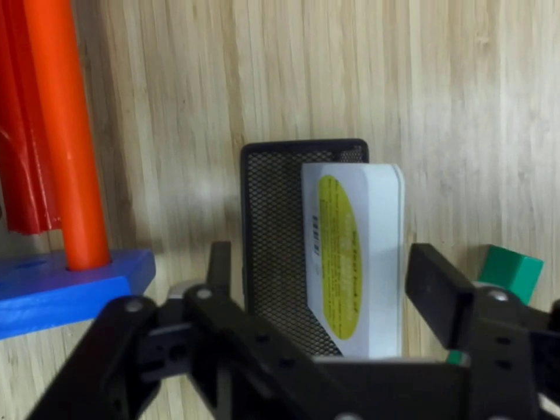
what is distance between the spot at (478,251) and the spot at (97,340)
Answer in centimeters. Close to 24.8 cm.
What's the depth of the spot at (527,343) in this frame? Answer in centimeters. Approximately 9.8 cm.
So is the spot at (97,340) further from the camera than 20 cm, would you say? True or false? False.
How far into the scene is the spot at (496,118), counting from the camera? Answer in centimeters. It's 27.1 cm away.
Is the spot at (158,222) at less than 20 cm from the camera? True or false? False.
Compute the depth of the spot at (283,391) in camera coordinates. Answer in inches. 3.0 in.
